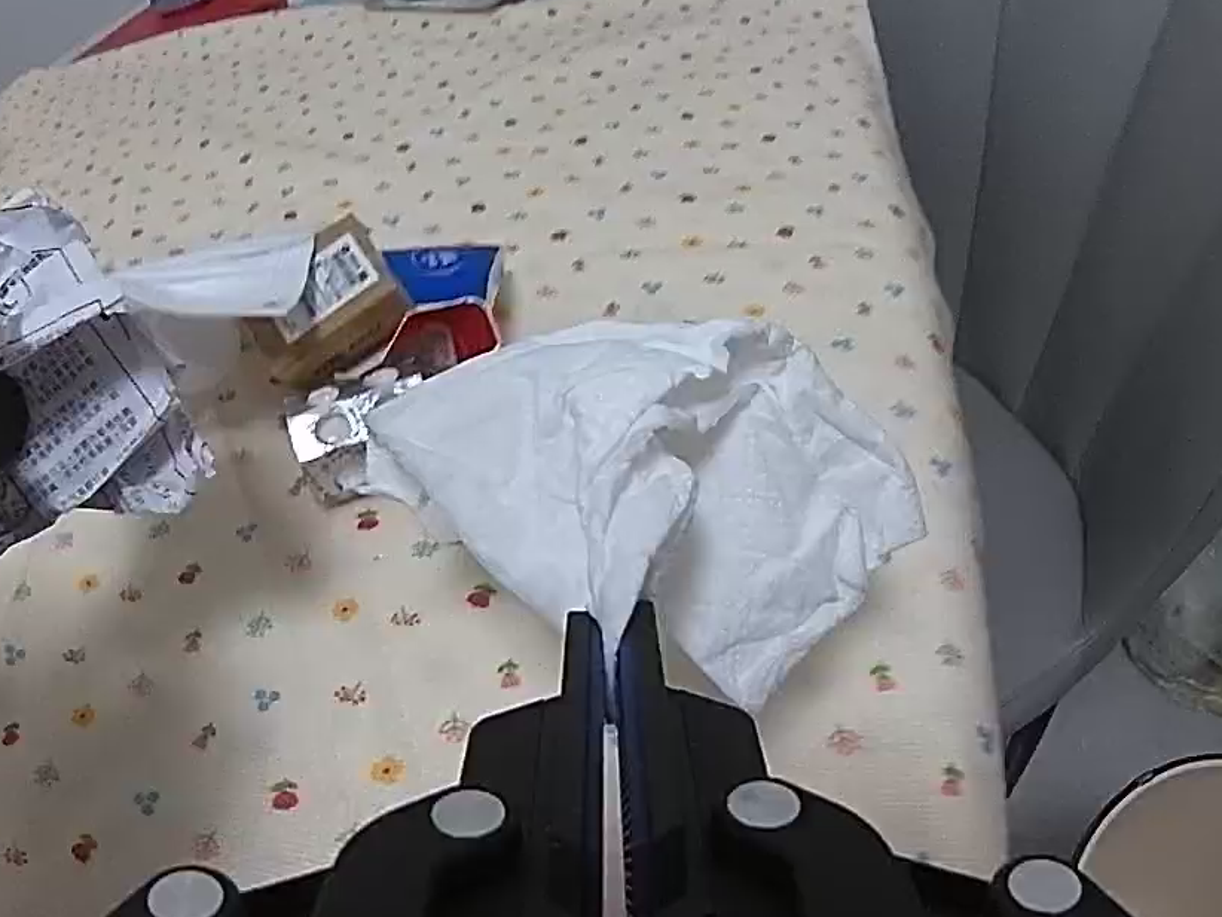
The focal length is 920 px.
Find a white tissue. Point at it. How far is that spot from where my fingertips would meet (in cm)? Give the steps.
Where the fingertips would meet: at (603, 647), depth ≈ 12.9 cm
White tissue: at (690, 467), depth ≈ 14.7 cm
Forward = object depth - fingertip depth = 14.7 - 12.9 = 1.8 cm
Right of the fingertips ≈ 1.4 cm
Down from the fingertips ≈ -2.5 cm
Distance = sqrt(forward^2 + right^2 + down^2) = sqrt(1.8^2 + 1.4^2 + (-2.5)^2) = 3.4 cm
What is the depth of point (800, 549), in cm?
14.8
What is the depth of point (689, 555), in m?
0.143
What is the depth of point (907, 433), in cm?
26.8
